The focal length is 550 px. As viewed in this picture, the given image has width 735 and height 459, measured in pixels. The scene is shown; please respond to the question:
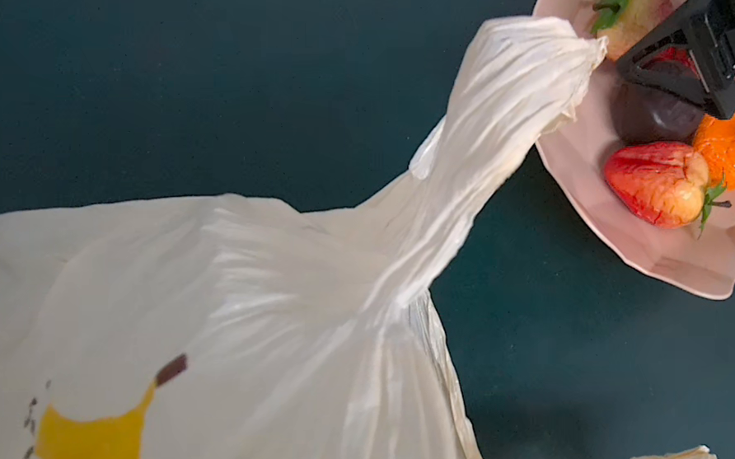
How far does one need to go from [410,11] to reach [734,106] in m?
0.215

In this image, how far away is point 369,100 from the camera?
0.369 metres

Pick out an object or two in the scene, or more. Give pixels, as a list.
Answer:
- bag [192, 436]

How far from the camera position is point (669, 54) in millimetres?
324

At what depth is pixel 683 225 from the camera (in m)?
0.346

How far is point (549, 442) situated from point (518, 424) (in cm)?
2.3

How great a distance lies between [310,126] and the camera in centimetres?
35.5

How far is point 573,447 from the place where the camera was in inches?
12.47

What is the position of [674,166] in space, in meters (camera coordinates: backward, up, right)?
(-0.339, 0.041, 0.201)

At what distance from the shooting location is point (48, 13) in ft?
1.142

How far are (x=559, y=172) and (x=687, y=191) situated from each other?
0.089 metres

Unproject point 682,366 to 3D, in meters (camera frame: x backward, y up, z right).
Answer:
(-0.349, -0.089, 0.224)

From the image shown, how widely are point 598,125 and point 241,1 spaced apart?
0.238 meters

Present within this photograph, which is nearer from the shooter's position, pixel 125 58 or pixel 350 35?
pixel 125 58

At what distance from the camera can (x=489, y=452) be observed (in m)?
0.308

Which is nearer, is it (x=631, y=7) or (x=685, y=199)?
(x=685, y=199)

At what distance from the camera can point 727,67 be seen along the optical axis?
0.277 metres

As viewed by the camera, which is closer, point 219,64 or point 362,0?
point 219,64
